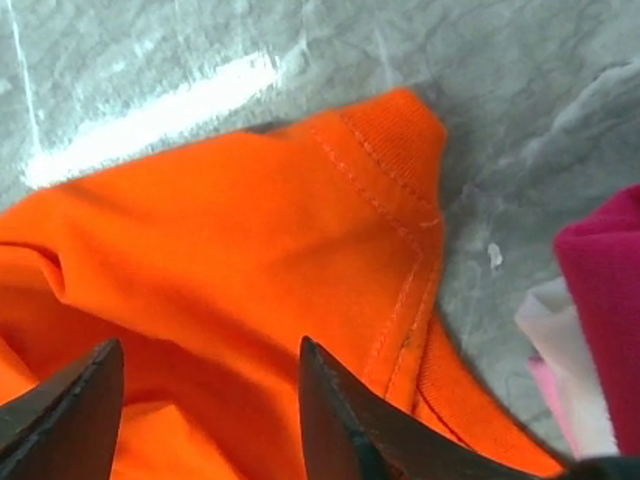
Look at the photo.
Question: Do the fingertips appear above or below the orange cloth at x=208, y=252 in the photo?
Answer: below

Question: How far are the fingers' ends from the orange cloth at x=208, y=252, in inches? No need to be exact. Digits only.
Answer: 2

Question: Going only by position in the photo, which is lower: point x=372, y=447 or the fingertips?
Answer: point x=372, y=447

